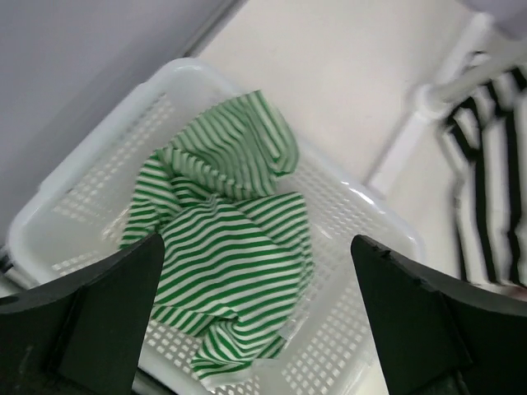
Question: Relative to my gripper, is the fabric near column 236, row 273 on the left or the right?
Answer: Left.

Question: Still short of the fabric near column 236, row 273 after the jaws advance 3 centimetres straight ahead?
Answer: Yes.

